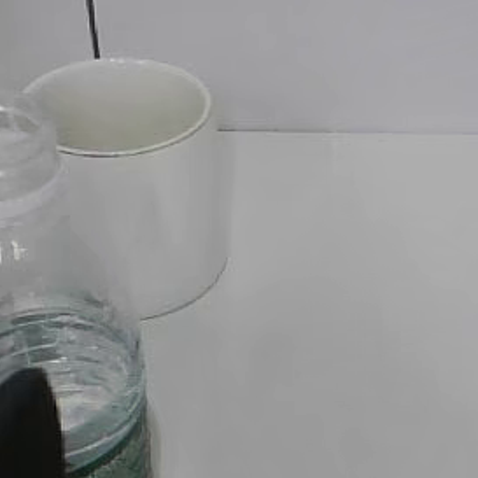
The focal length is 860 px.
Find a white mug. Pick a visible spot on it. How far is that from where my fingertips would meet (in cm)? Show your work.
Where the fingertips would meet: at (289, 433), depth: about 12.1 cm
White mug: at (144, 154), depth: about 32.8 cm
Ahead = object depth - fingertip depth = 32.8 - 12.1 = 20.7 cm
Right of the fingertips: about -5.8 cm
Down from the fingertips: about -6.3 cm
Straight-line distance = sqrt(ahead^2 + right^2 + down^2) = sqrt(20.7^2 + (-5.8)^2 + (-6.3)^2) = 22.4 cm
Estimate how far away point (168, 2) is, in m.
0.462
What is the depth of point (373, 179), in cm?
46.8
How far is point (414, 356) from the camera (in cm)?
36.2
